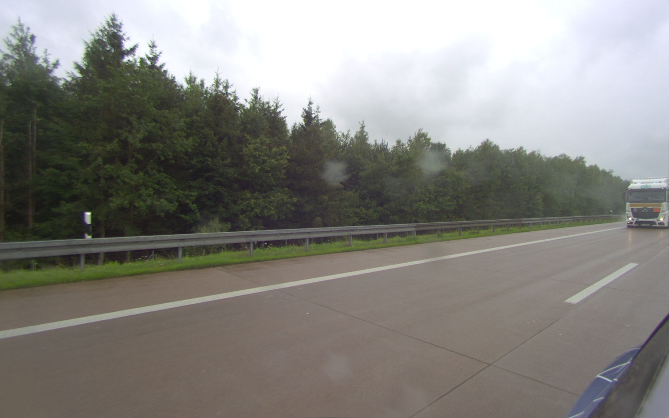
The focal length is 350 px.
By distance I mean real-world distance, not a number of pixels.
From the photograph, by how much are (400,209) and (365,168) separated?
742 centimetres

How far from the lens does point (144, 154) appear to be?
23242mm

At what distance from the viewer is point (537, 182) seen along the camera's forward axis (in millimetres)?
62230

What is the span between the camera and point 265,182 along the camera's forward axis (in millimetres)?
25771

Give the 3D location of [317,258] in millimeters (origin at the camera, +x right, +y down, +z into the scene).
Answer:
(-357, 1472, 9801)

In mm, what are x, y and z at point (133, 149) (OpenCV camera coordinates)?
(-11808, -3201, 20786)

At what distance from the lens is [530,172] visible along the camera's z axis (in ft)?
218

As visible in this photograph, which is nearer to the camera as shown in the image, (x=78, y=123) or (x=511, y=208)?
(x=78, y=123)

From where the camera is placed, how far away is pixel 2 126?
61.9 ft

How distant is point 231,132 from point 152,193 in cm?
802

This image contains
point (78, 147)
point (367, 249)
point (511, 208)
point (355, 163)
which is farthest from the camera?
point (511, 208)

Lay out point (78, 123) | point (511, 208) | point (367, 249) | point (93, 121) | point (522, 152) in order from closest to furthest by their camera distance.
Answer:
point (367, 249), point (78, 123), point (93, 121), point (511, 208), point (522, 152)

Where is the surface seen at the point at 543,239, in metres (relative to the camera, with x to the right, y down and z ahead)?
(9.74, 1.51, 15.80)

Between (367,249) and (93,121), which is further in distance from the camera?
(93,121)

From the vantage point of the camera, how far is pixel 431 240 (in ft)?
48.3

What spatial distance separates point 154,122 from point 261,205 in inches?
336

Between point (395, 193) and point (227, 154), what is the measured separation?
756 inches

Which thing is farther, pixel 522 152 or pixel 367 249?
pixel 522 152

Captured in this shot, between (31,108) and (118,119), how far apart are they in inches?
178

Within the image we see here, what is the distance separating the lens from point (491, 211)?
168ft

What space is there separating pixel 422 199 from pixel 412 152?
5.86 meters

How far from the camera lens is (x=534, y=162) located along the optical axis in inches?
2698

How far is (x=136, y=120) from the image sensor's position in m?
19.3
